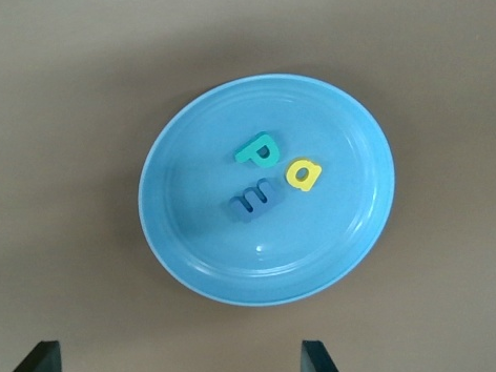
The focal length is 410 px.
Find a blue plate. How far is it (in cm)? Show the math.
Location: (243, 218)
Edge pixels: (140, 190), (393, 190)
Apparent size = 393 - 140 = 253 px
Real size ≈ 19.6 cm
Depth = focal length * real size / apparent size = 410 * 19.6 / 253 = 31.8 cm
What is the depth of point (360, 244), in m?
0.341
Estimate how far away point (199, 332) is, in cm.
39.5
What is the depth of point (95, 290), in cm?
36.6
